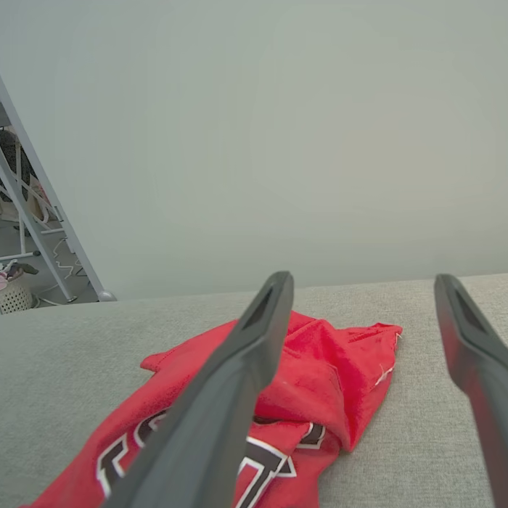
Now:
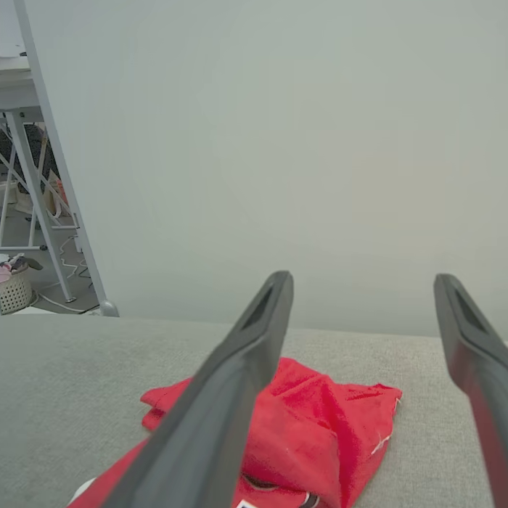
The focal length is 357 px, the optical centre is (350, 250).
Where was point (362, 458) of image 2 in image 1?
[366, 390]
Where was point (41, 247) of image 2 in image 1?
[34, 253]
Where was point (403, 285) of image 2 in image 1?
[396, 235]
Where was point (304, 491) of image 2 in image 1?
[307, 421]
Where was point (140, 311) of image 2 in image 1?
[139, 297]
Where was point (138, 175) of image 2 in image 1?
[112, 158]
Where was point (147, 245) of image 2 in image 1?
[134, 229]
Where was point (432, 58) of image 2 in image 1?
out of view
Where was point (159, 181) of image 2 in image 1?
[134, 160]
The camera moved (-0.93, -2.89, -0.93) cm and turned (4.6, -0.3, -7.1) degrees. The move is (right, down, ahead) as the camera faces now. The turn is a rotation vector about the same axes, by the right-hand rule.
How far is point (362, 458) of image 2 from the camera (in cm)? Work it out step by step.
Same point in image 1: (366, 390)
Lens distortion: small
Without the rotation = (366, 390) rotated by (-4.6, 0.3, 7.1) degrees = (349, 425)
Parallax in y = 425 - 458 = -33 px
Pixels from centre = 425 - 250 = 175 px
Depth = (focal length * move down - pixels from centre * move ahead) / parallax = (357 * (-2.89) - 175 * (-0.93)) / (-33) = (-1031.73 - (-162.75)) / (-33) = -868.98 / (-33) = 26.3 cm
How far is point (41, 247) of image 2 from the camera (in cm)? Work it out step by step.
Same point in image 1: (34, 253)
Lens distortion: too large to triangulate
Depth by eye: about 194.6 cm
